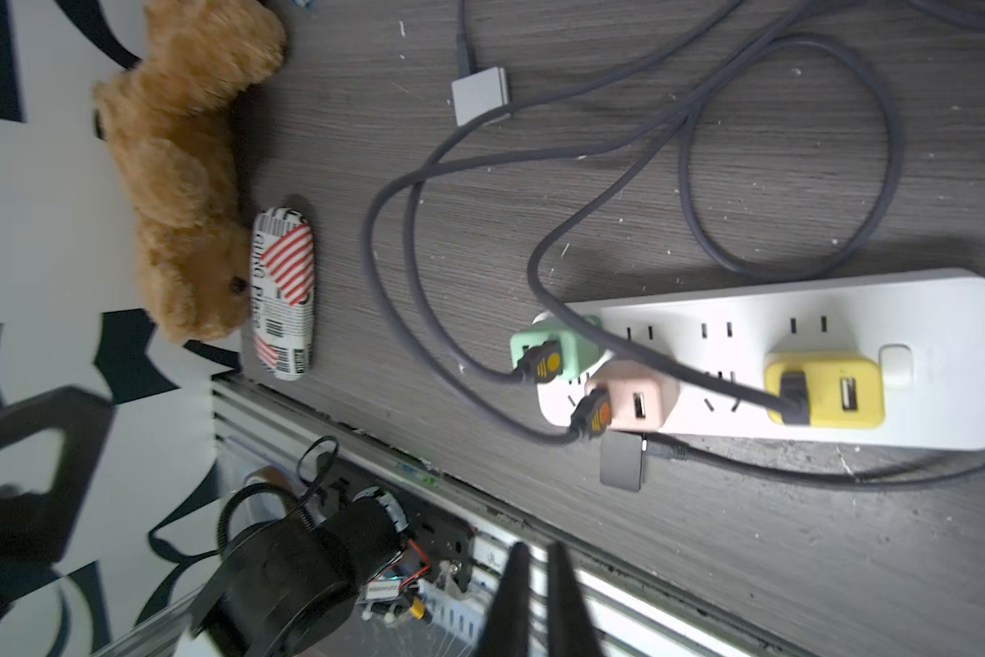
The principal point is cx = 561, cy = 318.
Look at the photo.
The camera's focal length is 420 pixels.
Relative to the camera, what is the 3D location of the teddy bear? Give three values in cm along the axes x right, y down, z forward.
-30.0, -12.7, 34.5
